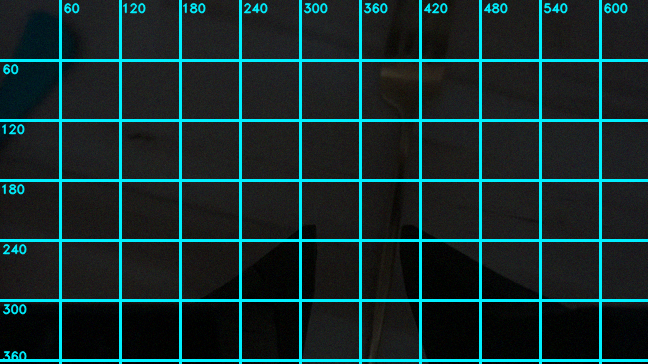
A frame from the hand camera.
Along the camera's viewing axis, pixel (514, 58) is 0.13 m out.
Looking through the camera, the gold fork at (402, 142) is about 0.13 m away.
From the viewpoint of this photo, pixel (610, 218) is 0.14 m away.
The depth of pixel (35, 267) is 0.15 m.
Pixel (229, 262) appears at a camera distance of 0.15 m.
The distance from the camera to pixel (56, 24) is 0.13 m.
